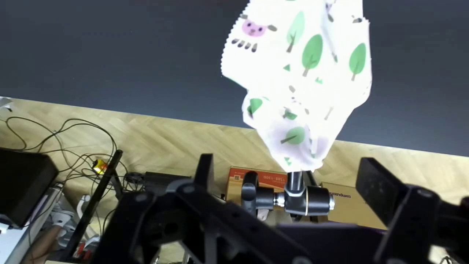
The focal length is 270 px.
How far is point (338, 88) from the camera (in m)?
0.167
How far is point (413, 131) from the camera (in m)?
0.550
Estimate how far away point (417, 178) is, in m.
1.898
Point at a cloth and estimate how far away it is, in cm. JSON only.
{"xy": [295, 57], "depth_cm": 16.0}
